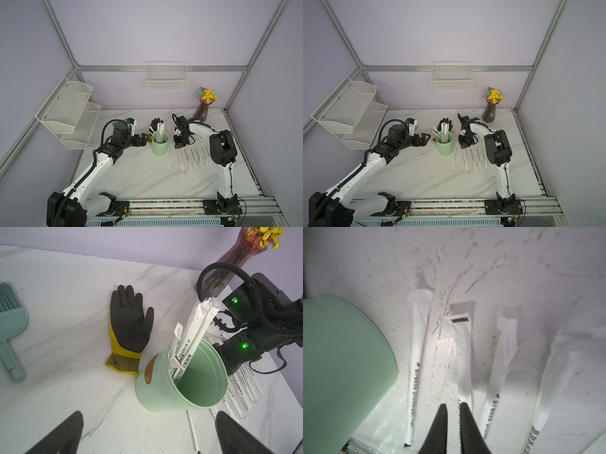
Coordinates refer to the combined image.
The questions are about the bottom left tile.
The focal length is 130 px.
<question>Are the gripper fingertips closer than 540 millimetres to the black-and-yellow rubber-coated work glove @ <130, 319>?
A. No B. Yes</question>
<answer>B</answer>
